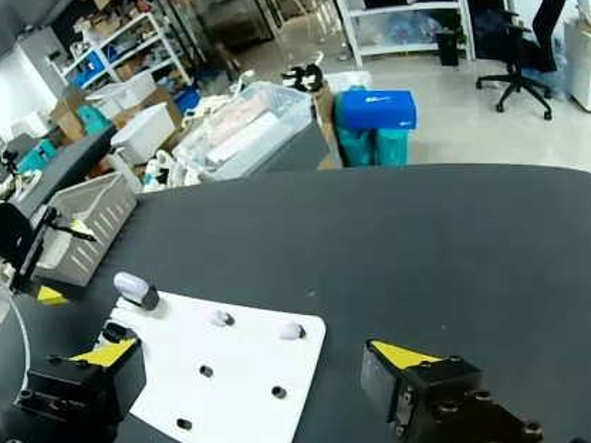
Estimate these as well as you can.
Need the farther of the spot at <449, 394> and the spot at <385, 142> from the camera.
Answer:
the spot at <385, 142>
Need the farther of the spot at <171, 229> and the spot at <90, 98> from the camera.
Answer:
the spot at <90, 98>
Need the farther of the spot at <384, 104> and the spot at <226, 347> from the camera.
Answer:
the spot at <384, 104>
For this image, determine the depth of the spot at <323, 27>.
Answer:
~391.9 cm
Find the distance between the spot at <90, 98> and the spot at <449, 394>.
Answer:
~336.6 cm
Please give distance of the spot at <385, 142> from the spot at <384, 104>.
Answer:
~16.7 cm
